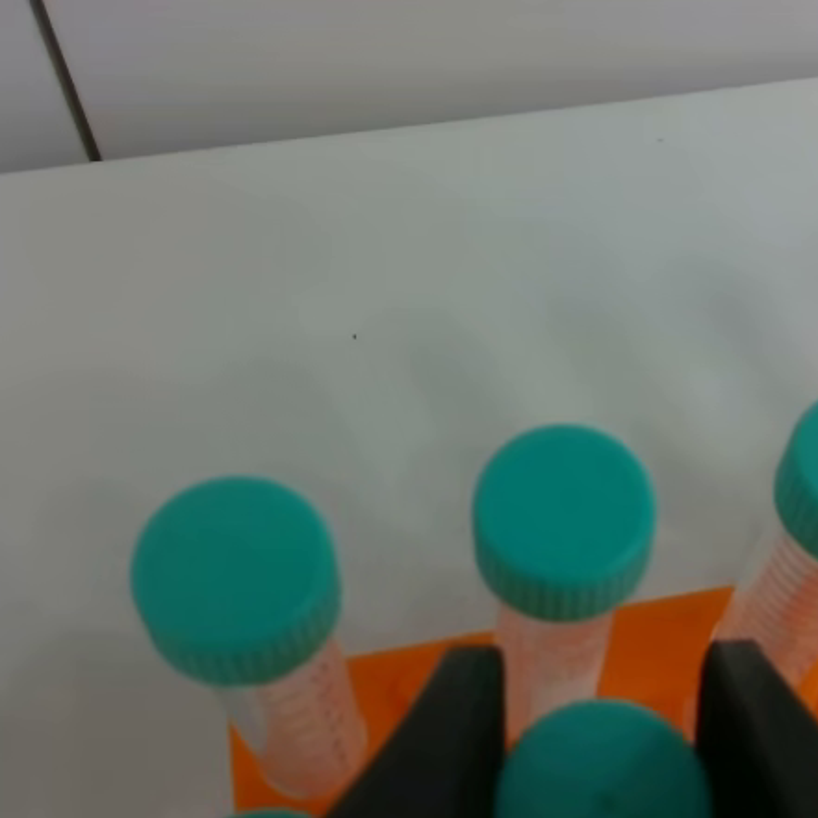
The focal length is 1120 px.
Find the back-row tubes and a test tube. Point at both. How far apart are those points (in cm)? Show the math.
Back-row tubes: at (564, 524), depth ≈ 11.7 cm
Test tube: at (601, 802), depth ≈ 9.9 cm
Difference across the image ≈ 2.3 cm
Depth difference = 11.7 - 9.9 = 1.8 cm
Total distance = √(difference across the image² + depth difference²) = √(2.3² + 1.8²) = 2.9 cm
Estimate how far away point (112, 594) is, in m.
0.232
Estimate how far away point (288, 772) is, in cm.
15.7
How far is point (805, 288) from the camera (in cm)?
29.3
